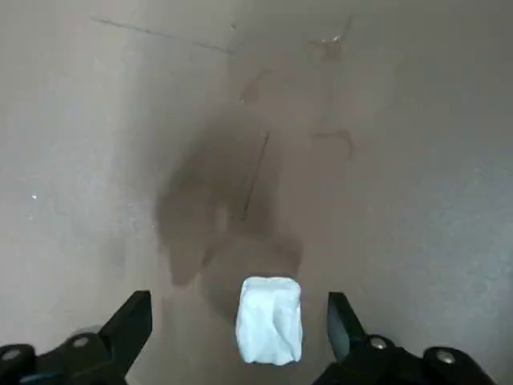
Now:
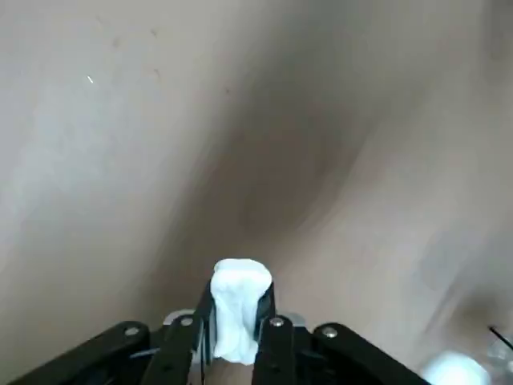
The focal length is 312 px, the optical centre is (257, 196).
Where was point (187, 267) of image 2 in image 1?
out of view
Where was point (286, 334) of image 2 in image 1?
on the gripper
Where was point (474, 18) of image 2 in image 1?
out of view
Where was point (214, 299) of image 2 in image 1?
on the gripper
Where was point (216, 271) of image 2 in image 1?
moved
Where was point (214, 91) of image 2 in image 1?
[471, 136]
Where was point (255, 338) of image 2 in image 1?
moved
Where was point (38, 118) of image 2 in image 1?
[102, 257]
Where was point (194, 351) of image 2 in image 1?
on the gripper
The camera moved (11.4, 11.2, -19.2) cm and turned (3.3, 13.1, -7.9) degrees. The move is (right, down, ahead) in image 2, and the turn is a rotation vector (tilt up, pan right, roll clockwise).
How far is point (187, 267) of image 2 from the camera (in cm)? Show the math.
Same point in image 1: out of view, so can't triangulate
Estimated depth ~ 39.3 cm
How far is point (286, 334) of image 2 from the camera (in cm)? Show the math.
Same point in image 1: it moves with the camera, so can't triangulate
Estimated depth ~ 10.1 cm
